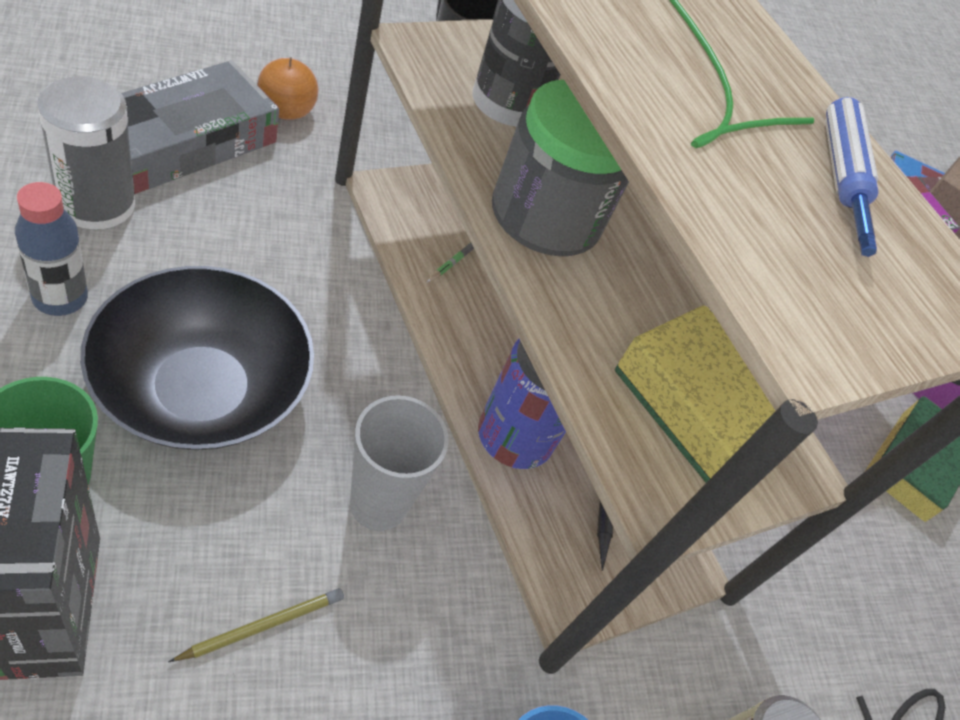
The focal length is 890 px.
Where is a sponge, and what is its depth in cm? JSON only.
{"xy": [695, 388], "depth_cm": 56.6}
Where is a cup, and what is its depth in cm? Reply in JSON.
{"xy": [397, 449], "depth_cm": 68.9}
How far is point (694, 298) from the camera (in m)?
0.668
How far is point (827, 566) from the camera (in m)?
0.783
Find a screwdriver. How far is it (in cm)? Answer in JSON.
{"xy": [853, 166], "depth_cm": 47.7}
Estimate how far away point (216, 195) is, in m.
0.856
